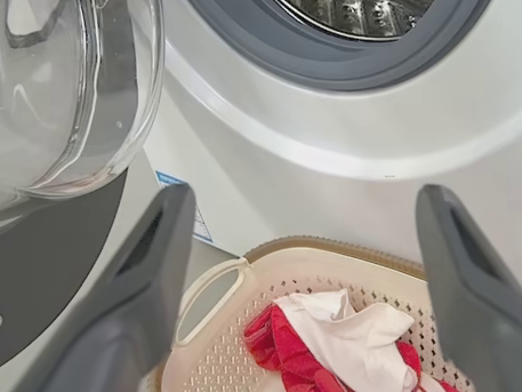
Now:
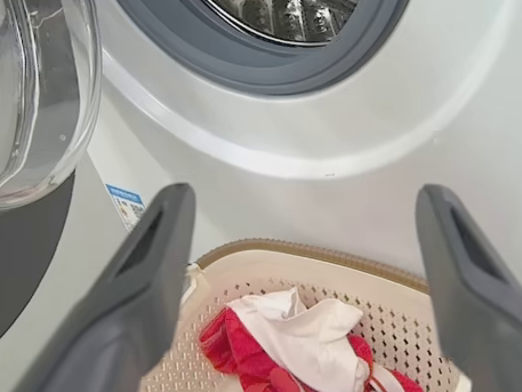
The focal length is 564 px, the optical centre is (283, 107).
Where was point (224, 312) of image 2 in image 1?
[270, 308]
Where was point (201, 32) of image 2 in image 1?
[263, 23]
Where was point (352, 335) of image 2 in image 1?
[401, 342]
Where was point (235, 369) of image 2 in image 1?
[278, 367]
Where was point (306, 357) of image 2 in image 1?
[353, 361]
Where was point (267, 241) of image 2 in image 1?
[316, 239]
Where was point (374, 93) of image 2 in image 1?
[443, 93]
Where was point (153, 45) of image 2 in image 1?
[213, 33]
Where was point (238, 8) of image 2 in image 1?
out of view
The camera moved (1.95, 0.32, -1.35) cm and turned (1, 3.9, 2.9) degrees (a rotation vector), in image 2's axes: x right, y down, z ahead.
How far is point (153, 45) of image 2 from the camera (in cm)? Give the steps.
Same point in image 1: (213, 33)
Lens distortion: small
Corrected for the turn = (213, 33) rotated by (-1, -3.9, -2.9) degrees = (170, 47)
Parallax in x = 170 - 153 = 17 px
Pixels from centre = 170 - 283 = -113 px
Depth = (focal length * move right - pixels from centre * move ahead) / parallax = (564 * 1.95 - (-113) * (-1.35)) / 17 = (1099.8 - 152.55) / 17 = 947.25 / 17 = 55.7 cm
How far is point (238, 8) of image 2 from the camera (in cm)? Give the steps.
Same point in image 1: out of view, so can't triangulate
Estimated depth: about 60.0 cm
